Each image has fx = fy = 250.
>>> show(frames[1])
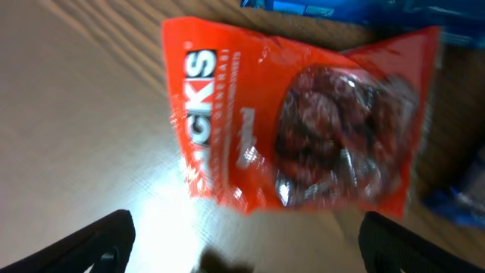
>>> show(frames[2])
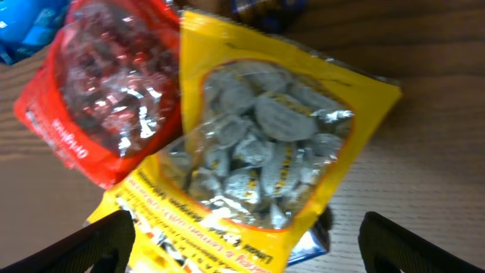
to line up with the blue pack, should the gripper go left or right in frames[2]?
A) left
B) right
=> A)
